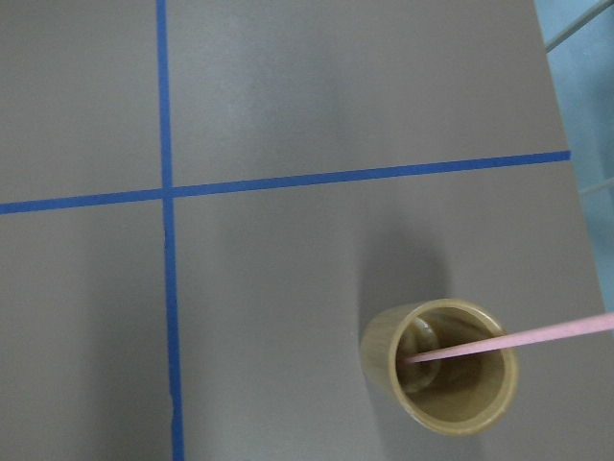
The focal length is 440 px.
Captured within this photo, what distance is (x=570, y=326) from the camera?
23.4cm

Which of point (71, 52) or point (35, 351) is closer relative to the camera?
point (35, 351)

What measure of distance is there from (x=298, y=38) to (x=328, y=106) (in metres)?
0.08

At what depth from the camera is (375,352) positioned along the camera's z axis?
12.68 inches

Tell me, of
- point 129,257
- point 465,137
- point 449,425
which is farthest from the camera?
point 465,137

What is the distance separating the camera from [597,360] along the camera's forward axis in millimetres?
407

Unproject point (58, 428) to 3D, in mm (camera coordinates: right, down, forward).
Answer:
(-214, 171, 378)

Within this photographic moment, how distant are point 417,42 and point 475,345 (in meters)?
0.32

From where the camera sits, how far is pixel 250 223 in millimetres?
420

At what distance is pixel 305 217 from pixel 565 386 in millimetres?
283

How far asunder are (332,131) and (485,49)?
189 mm

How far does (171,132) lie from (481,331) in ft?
1.08

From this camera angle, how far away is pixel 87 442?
376mm

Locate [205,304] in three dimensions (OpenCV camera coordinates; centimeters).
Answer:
(-9.3, 6.9, 40.4)

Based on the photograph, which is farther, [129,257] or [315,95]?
[315,95]

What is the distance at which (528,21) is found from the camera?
1.563 ft

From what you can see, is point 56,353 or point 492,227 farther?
point 492,227

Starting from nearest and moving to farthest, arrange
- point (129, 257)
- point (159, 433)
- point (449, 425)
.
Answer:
point (449, 425), point (159, 433), point (129, 257)

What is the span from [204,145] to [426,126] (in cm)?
22.2

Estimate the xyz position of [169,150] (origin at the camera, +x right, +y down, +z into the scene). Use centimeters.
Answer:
(-13.5, -7.6, 43.1)

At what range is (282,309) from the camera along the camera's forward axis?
40.6 centimetres

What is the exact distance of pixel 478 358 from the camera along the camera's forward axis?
32.4 cm

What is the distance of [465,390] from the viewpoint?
323 mm
